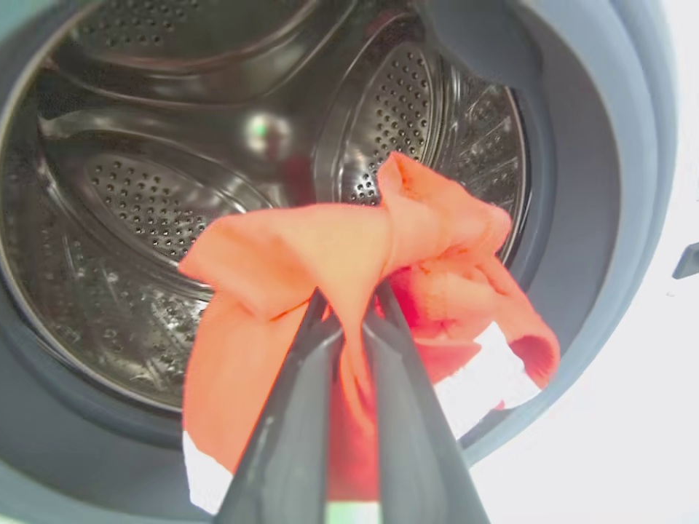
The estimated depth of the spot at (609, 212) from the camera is 7.4 inches.
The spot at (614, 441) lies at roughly 10.8 inches from the camera.
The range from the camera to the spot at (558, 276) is 9.5 inches.
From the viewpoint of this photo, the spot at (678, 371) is 9.3 inches away.
